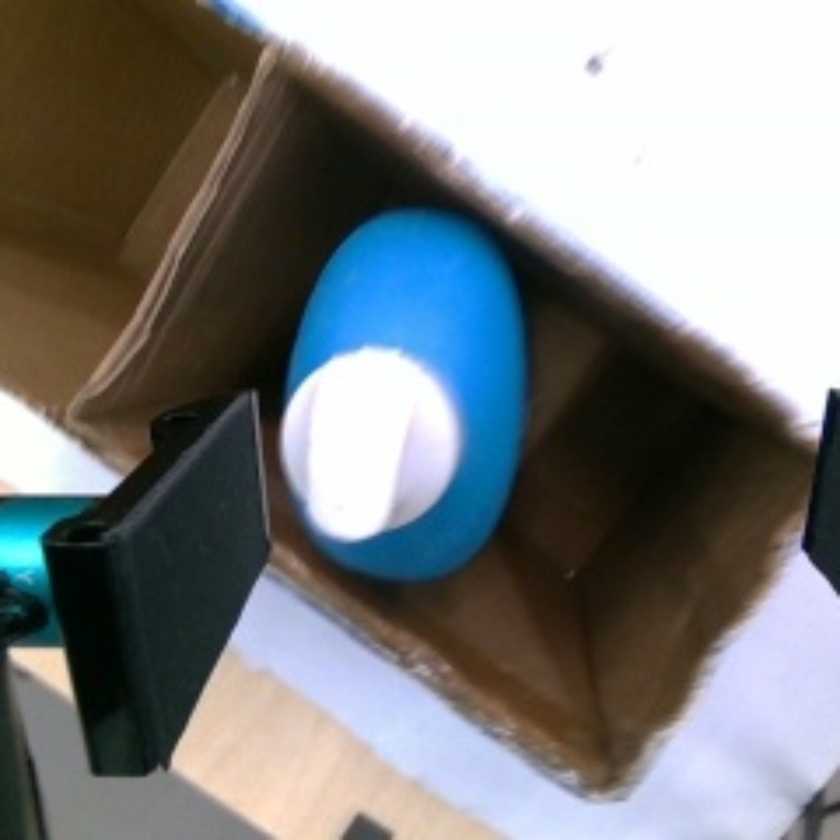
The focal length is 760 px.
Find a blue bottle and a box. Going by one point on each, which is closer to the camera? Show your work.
Blue bottle: at (449, 334), depth: about 15.6 cm
Box: at (43, 159), depth: about 26.5 cm
Compare the depths: 15.6 < 26.5
Closer: blue bottle
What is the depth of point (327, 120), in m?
0.198
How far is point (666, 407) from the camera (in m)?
0.325
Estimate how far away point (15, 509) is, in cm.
8.0
